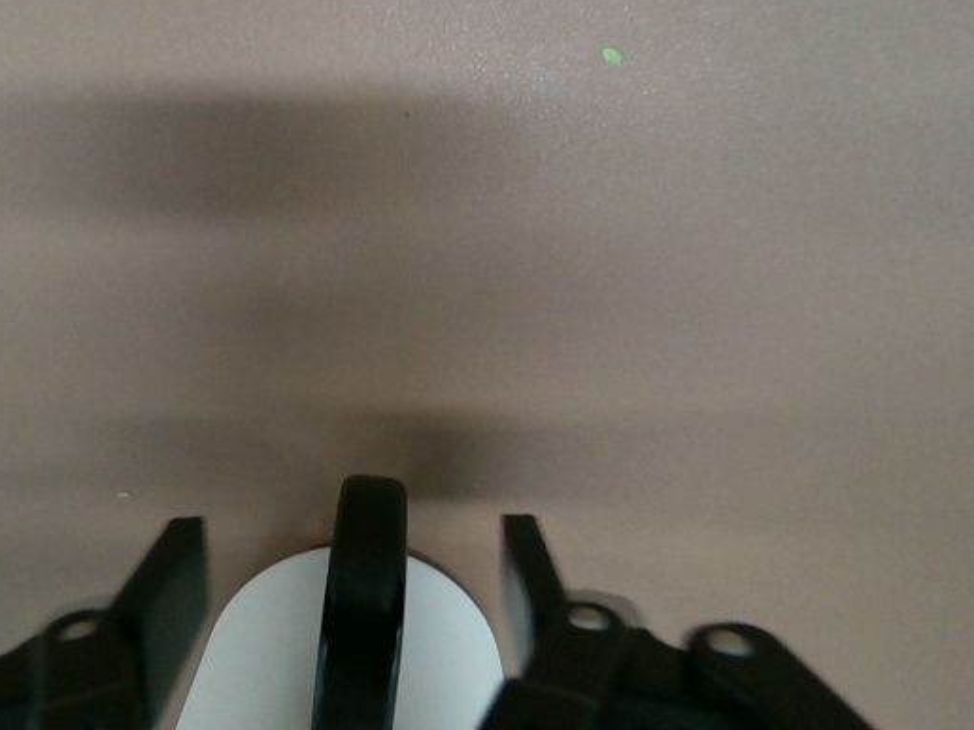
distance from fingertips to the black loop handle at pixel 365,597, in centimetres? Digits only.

1.4

